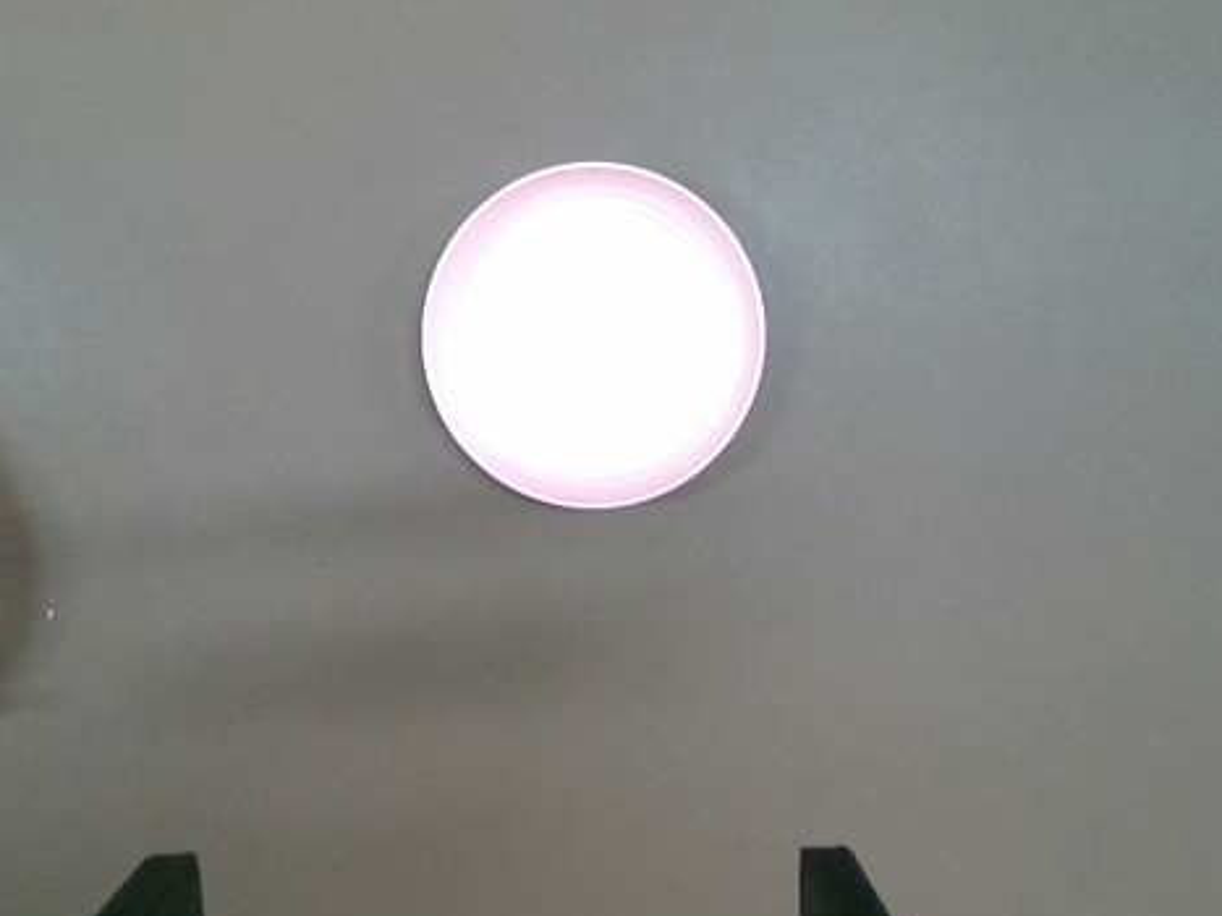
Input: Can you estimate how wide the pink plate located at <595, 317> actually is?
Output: 19.4cm
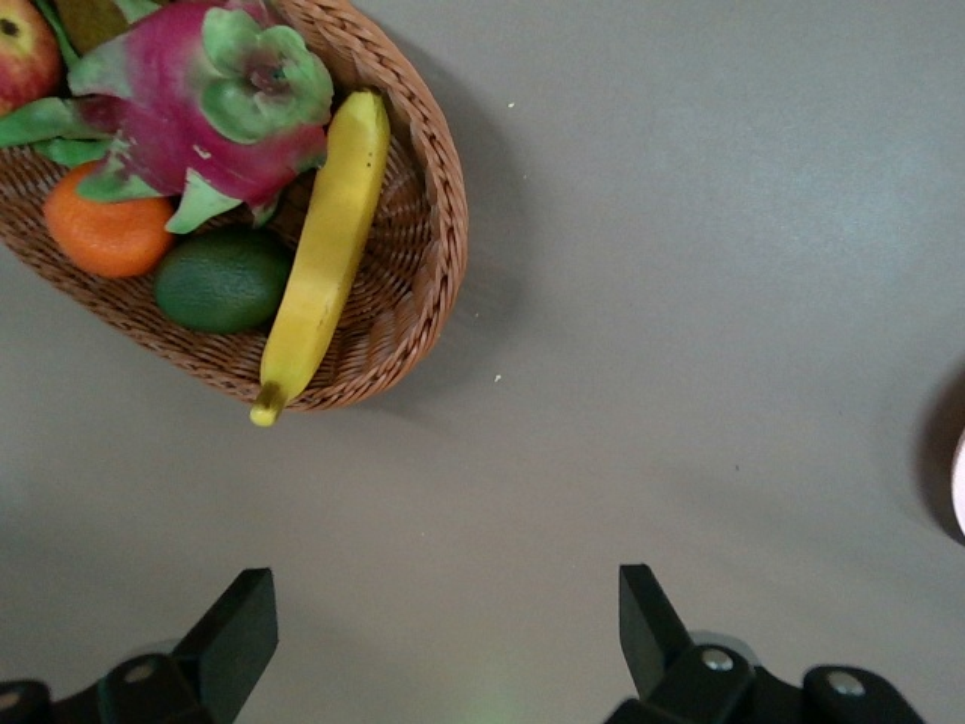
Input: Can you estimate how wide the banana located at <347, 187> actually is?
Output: 3.7cm
